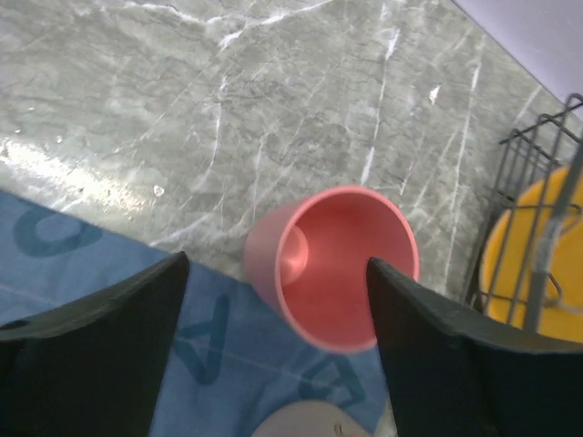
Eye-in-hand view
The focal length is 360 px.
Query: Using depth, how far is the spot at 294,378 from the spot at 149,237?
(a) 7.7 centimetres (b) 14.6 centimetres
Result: (b)
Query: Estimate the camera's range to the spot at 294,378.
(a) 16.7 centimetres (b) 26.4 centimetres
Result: (b)
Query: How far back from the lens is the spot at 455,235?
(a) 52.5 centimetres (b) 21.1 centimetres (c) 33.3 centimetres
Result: (c)
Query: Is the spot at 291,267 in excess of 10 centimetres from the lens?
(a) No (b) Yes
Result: (b)
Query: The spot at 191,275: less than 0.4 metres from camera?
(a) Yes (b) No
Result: (a)
